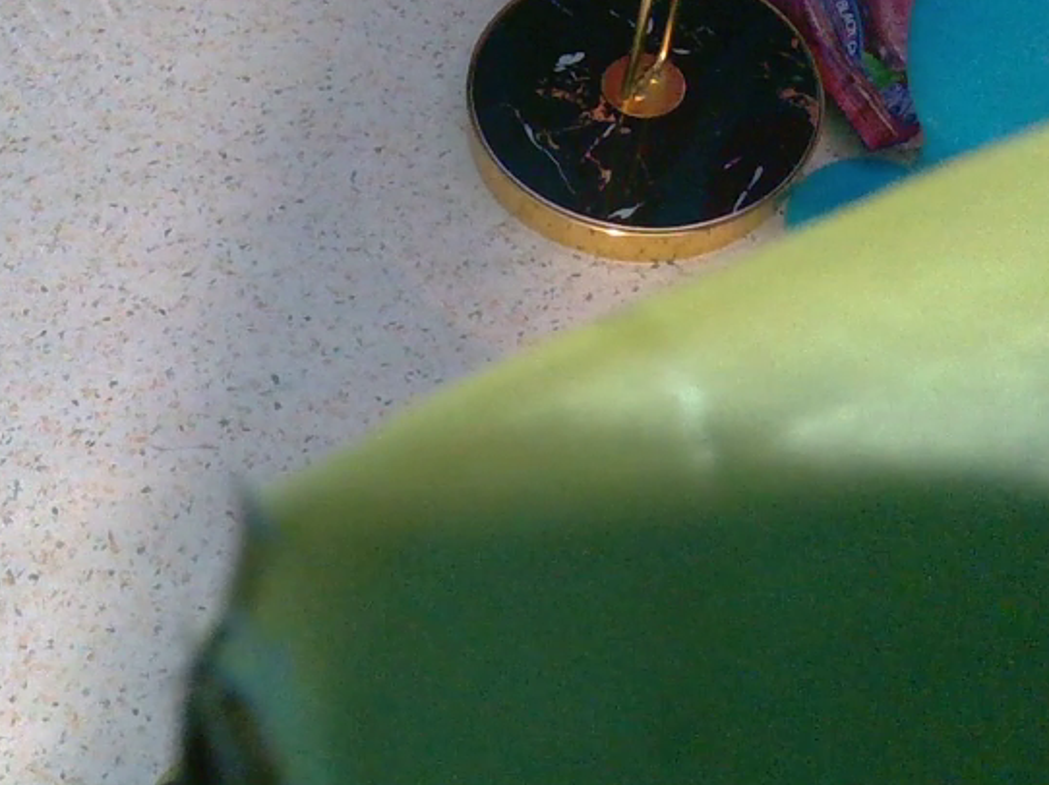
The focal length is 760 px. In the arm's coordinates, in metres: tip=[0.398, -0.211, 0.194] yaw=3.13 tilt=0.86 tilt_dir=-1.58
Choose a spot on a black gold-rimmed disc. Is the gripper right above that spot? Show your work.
Black gold-rimmed disc: pixel (645, 190)
Going straight down, the gripper lands at: (482, 717)
Gap right in the picture: about 0.067 m
Gap up in the picture: about 0.201 m
Picture right, in the arm's axes = (cos(yaw), sin(yaw)) = (cos(3.13), sin(3.13)) = (-1.000, 0.012)
Picture up, in the arm's axes = (-sin(yaw), cos(yaw)) = (-0.012, -1.000)
Move = gap right * picture right + gap up * picture up = 0.067 * (-1.000, 0.012) + 0.201 * (-0.012, -1.000) = (-0.069, -0.200) m
New position = tip + move = (0.398, -0.211) + (-0.069, -0.200) = (0.329, -0.411) m
Length of the move = sqrt((-0.069)^2 + (-0.200)^2) = 0.212 m
Lined up (within 0.02 m)? 0.212 >= 0.02, so no
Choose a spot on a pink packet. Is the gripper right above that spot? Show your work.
Pink packet: pixel (850, 6)
Going straight down, the gripper lands at: (482, 717)
Gap right in the picture: about 0.162 m
Gap up in the picture: about 0.291 m
Picture right, in the arm's axes = (cos(yaw), sin(yaw)) = (cos(3.13), sin(3.13)) = (-1.000, 0.012)
Picture up, in the arm's axes = (-sin(yaw), cos(yaw)) = (-0.012, -1.000)
Move = gap right * picture right + gap up * picture up = 0.162 * (-1.000, 0.012) + 0.291 * (-0.012, -1.000) = (-0.165, -0.289) m
New position = tip + move = (0.398, -0.211) + (-0.165, -0.289) = (0.233, -0.500) m
Length of the move = sqrt((-0.165)^2 + (-0.289)^2) = 0.333 m
Lined up (within 0.02 m)? 0.333 >= 0.02, so no
